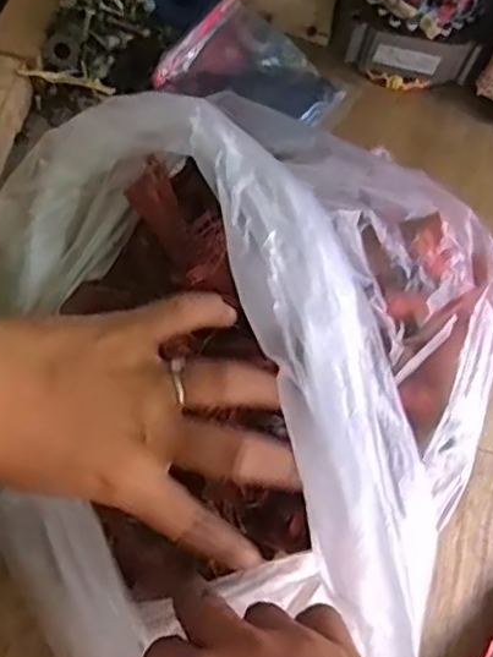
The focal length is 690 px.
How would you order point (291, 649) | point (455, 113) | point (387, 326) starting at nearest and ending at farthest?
point (291, 649)
point (387, 326)
point (455, 113)

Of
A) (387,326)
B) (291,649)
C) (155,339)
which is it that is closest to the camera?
(291,649)

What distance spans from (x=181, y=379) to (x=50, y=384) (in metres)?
0.05

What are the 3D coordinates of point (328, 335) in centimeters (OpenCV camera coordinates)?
(3.2, 0.3, 26.9)

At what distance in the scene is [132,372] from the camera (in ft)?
0.92

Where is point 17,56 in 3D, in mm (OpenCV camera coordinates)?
(-157, -186, 466)

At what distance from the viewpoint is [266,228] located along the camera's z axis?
10.47 inches

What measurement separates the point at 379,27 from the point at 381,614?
377 millimetres

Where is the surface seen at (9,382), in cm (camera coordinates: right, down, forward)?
(-9.0, 2.0, 25.8)

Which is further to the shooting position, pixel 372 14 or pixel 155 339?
pixel 372 14

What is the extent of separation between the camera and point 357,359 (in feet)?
0.90

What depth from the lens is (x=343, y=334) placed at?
27.1 cm

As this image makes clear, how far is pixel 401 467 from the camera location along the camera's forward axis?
276mm

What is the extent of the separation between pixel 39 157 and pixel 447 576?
30.8cm

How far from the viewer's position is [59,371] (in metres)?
0.27

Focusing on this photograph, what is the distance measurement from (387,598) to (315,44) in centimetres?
41.9

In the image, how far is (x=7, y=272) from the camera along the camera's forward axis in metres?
0.33

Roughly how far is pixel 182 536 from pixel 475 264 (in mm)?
185

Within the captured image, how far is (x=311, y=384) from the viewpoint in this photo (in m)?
0.27

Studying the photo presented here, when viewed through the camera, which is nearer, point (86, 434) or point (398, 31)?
point (86, 434)

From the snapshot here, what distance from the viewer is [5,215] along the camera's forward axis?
13.17 inches

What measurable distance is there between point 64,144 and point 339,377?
0.17 metres
